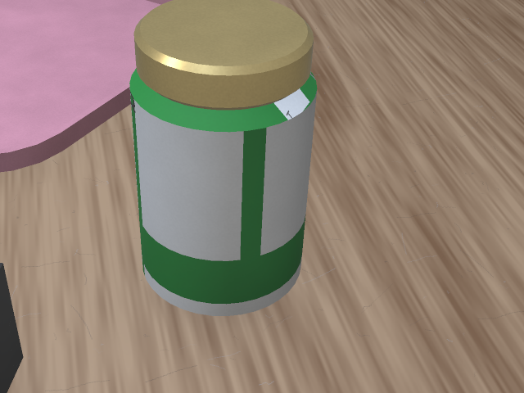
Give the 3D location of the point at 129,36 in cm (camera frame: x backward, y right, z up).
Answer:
(-47.6, -8.0, 9.7)

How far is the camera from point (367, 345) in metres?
0.288

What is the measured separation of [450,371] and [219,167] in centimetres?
11.2

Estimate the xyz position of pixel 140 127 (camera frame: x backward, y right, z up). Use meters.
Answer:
(-0.257, -0.040, 0.023)

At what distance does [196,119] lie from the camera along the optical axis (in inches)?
9.52

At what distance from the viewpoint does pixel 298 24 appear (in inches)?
10.12

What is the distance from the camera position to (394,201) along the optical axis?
0.359 metres

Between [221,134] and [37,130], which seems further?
[37,130]

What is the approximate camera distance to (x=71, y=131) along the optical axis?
0.382 m

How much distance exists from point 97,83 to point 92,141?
5.3 cm

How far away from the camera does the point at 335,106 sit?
424mm

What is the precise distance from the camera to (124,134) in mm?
394

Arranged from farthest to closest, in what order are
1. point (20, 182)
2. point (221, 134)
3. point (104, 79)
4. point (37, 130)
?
point (104, 79) > point (37, 130) > point (20, 182) > point (221, 134)

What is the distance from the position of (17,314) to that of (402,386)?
5.62 inches

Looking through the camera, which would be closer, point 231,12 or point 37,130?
point 231,12

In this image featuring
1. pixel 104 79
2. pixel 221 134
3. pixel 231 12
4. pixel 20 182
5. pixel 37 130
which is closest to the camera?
pixel 221 134

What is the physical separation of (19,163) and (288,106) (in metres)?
0.169

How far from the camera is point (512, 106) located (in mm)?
432

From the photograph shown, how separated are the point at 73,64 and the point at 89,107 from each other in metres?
0.050

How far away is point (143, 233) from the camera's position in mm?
288

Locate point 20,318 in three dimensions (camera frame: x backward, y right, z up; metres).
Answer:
(-0.292, -0.089, -0.045)

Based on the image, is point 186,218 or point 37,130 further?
point 37,130

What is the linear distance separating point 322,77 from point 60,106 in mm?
146
